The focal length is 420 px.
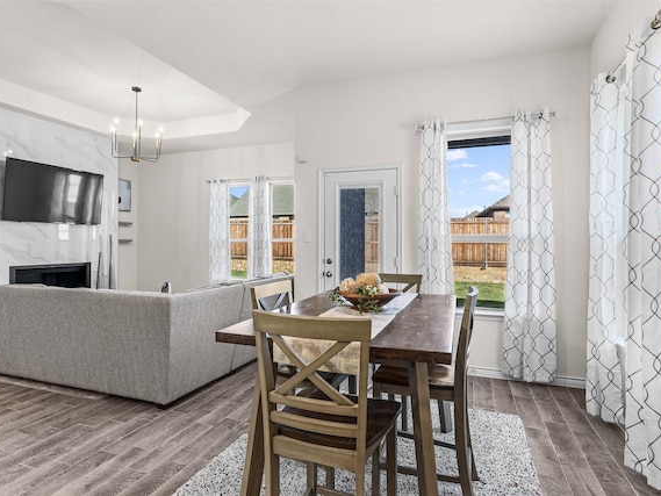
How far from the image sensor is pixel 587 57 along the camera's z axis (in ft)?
11.5

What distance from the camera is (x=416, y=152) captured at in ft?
13.0

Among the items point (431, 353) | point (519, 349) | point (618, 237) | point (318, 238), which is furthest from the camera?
point (318, 238)

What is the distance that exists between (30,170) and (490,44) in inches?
206

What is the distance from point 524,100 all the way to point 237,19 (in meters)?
2.45

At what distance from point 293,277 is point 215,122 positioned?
8.86ft

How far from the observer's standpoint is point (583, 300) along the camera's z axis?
349cm

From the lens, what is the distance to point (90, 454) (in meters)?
2.31

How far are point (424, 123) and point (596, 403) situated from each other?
8.37 ft

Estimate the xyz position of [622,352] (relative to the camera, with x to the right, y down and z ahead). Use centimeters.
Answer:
(182, 65, 267)

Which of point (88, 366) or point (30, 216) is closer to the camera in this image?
point (88, 366)

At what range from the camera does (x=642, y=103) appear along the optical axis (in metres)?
2.14

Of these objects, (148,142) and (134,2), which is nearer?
(134,2)

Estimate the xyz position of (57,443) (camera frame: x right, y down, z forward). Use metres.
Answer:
(-1.60, 1.14, 2.43)

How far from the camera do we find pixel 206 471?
213 centimetres

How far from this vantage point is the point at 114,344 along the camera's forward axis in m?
2.99

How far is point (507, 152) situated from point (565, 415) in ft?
7.57

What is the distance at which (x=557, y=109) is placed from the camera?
355cm

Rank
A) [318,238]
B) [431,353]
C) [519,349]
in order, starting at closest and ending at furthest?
[431,353], [519,349], [318,238]

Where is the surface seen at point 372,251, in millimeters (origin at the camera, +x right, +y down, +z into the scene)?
(406, 34, 4132)

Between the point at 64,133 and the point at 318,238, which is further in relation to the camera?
the point at 64,133

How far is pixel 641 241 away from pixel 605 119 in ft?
3.88

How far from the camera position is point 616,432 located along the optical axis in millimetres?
2635
